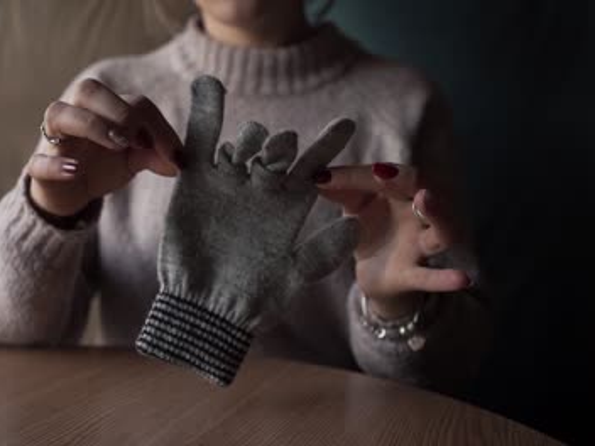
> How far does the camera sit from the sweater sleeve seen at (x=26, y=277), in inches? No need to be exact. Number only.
41
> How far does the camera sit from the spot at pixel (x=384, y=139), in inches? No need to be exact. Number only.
46
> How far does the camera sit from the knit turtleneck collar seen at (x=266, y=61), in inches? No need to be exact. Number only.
46
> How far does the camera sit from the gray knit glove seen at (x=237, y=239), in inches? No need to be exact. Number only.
36
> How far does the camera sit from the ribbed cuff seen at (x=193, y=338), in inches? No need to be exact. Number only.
36
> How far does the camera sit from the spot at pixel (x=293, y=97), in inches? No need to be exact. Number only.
46
